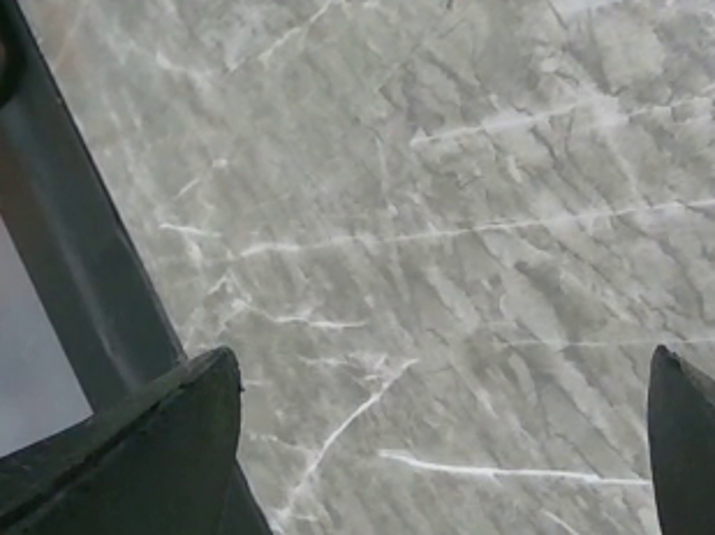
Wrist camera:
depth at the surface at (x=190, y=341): 0.426 m.
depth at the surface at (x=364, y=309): 0.320 m.
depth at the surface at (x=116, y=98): 0.420 m.
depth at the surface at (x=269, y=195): 0.346 m.
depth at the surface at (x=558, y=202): 0.241 m.
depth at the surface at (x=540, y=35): 0.232 m.
